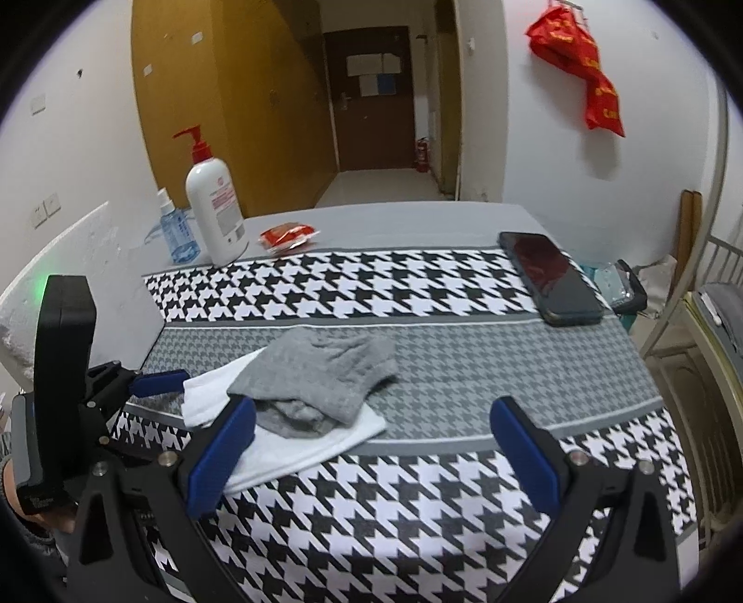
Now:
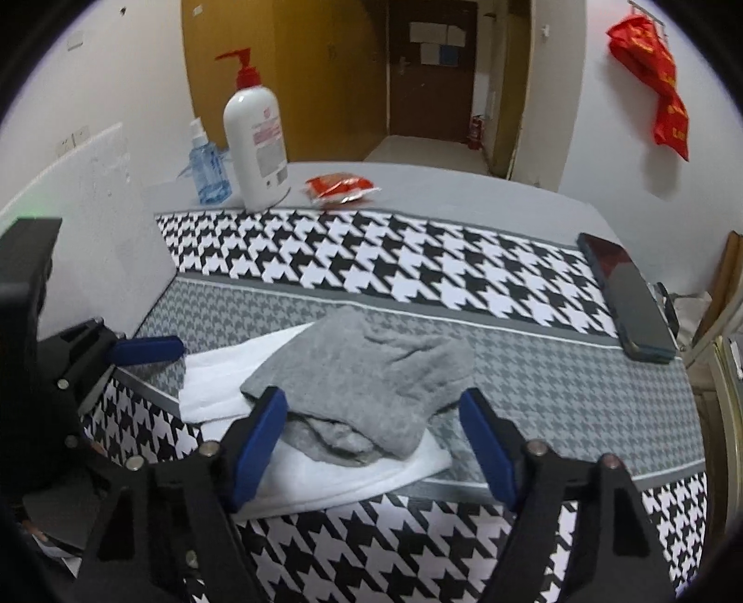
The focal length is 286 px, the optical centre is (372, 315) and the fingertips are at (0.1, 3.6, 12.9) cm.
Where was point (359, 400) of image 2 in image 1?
[308, 385]
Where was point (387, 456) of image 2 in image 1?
[337, 426]
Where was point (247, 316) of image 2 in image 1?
[226, 347]
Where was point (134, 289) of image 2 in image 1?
[133, 339]
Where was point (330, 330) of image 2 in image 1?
[286, 343]
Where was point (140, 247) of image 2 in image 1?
[134, 305]
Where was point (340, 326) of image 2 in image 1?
[292, 340]
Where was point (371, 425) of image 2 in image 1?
[318, 399]
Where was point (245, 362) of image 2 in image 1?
[228, 377]
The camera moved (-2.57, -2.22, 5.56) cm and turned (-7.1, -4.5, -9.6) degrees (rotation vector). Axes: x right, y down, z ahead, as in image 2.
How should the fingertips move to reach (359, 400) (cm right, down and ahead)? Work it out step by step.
In image 1: (308, 385)
Lens distortion: small
Corrected for the turn = (308, 385) rotated by (7.1, 4.5, 9.6) degrees = (325, 338)
Disparity in y = 338 - 400 = -62 px
Pixels from centre = 338 - 315 = 23 px
Depth = (focal length × move down - pixels from centre × move ahead) / disparity = (286 × (-2.22) - 23 × 5.56) / (-62) = (-634.92 - 127.88) / (-62) = -762.8 / (-62) = 12.3 cm
Right of the camera ≈ -0.6 cm
Down from the camera ≈ 3.8 cm
From the fingertips = (right, down, depth) - fingertips = (-0.6, 3.8, 12.3) - (0.1, 3.6, 12.9) = (-0.7, 0.2, -0.6) cm
Between the fingers? yes
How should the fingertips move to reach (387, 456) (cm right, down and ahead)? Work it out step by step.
In image 1: (337, 426)
Lens distortion: small
Corrected for the turn = (337, 426) rotated by (7.1, 4.5, 9.6) degrees = (346, 381)
Disparity in y = 381 - 456 = -75 px
Pixels from centre = 381 - 315 = 66 px
Depth = (focal length × move down - pixels from centre × move ahead) / disparity = (286 × (-2.22) - 66 × 5.56) / (-75) = (-634.92 - 366.96) / (-75) = -1001.88 / (-75) = 13.4 cm
Right of the camera ≈ 0.8 cm
Down from the camera ≈ 7.3 cm
From the fingertips = (right, down, depth) - fingertips = (0.8, 7.3, 13.4) - (0.1, 3.6, 12.9) = (0.7, 3.7, 0.5) cm
Between the fingers? no
